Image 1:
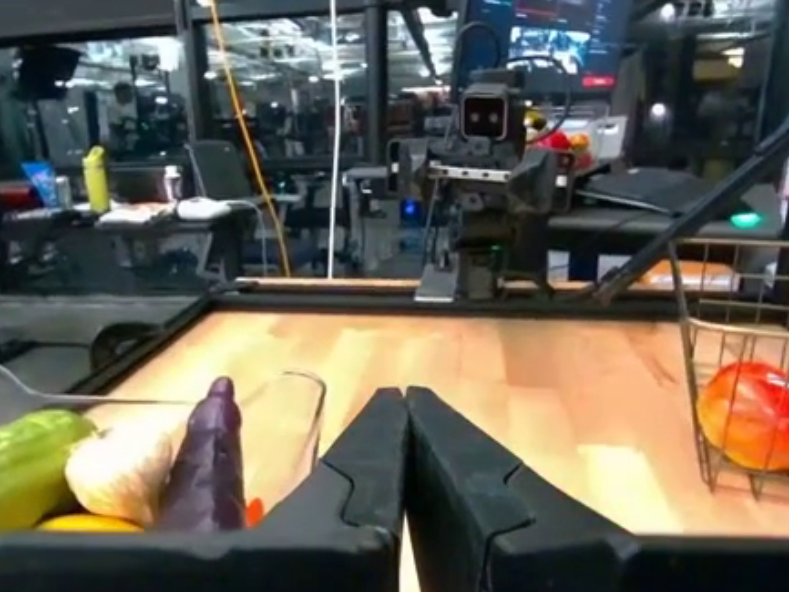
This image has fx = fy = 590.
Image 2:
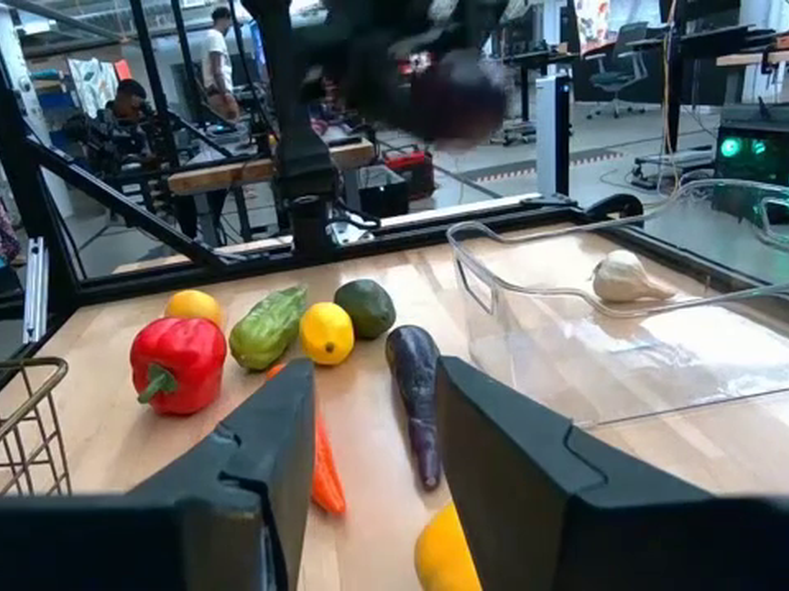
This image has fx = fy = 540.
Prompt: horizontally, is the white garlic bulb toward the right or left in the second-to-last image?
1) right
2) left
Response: 2

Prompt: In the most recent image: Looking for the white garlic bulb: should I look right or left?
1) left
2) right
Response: 2

